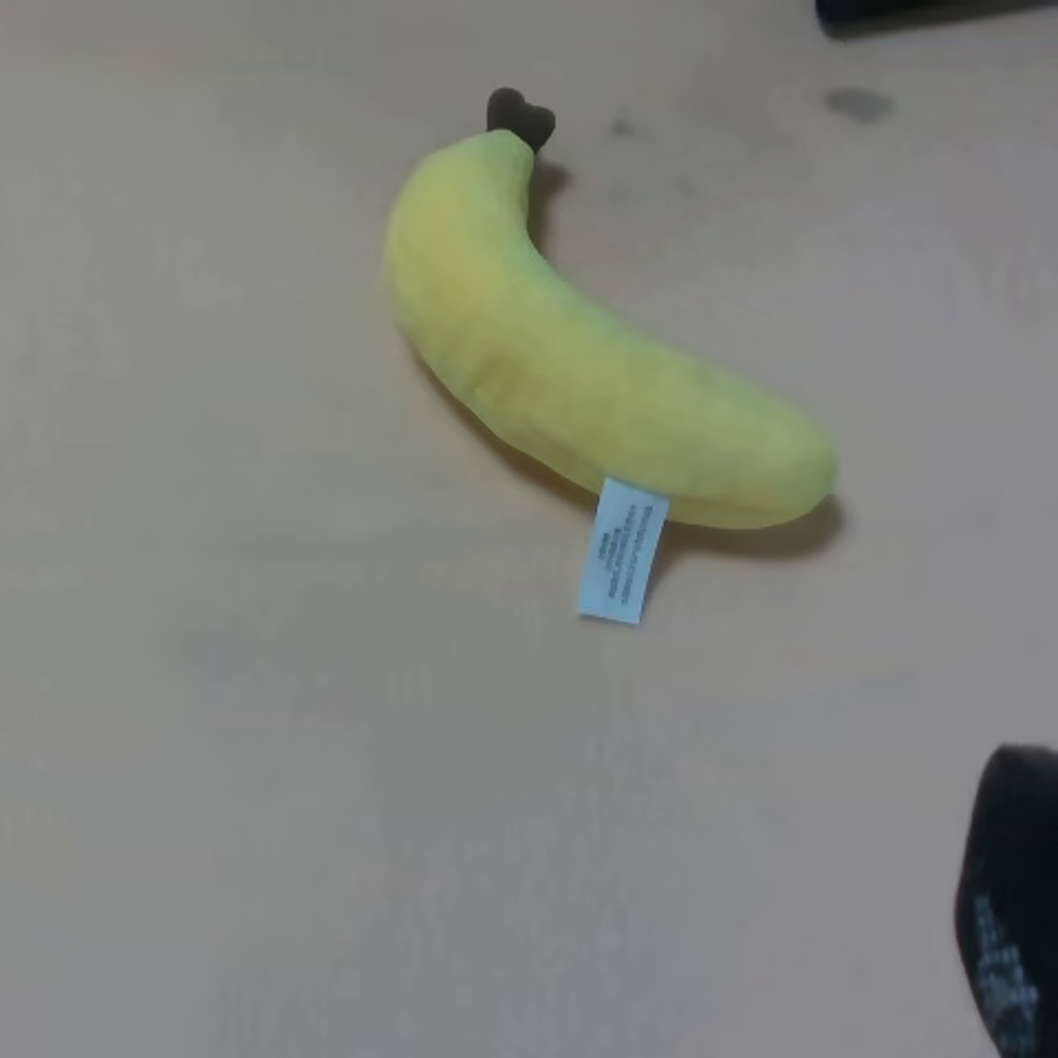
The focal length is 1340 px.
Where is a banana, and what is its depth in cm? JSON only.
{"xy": [598, 366], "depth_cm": 39.0}
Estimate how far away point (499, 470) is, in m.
0.420
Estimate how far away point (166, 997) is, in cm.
33.3
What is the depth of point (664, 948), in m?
0.344
